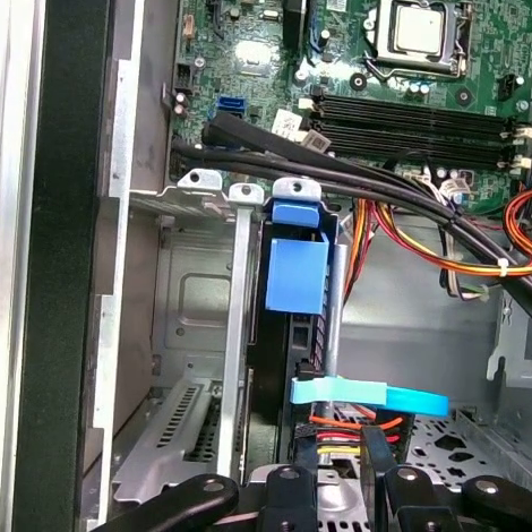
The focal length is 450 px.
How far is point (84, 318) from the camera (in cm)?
13.8
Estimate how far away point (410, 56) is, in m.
0.299
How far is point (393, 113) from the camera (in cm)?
29.9
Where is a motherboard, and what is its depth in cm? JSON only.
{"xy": [417, 76], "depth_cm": 30.4}
